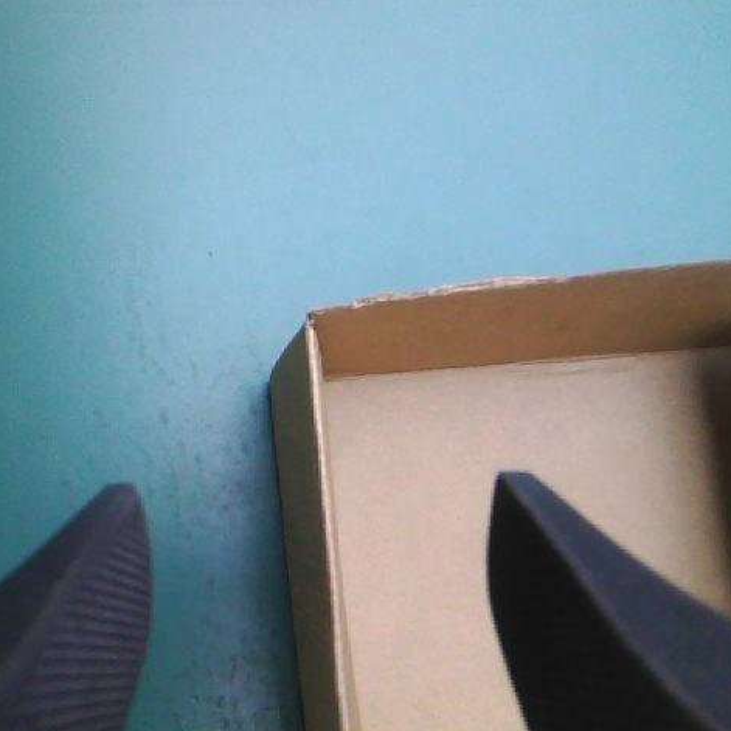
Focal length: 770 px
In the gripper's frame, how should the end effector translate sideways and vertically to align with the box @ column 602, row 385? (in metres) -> 0.142 metres right, 0.085 metres down.
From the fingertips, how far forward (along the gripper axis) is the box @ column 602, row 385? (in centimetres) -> 24.0 centimetres.
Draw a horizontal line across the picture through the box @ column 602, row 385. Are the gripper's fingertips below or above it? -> Below.
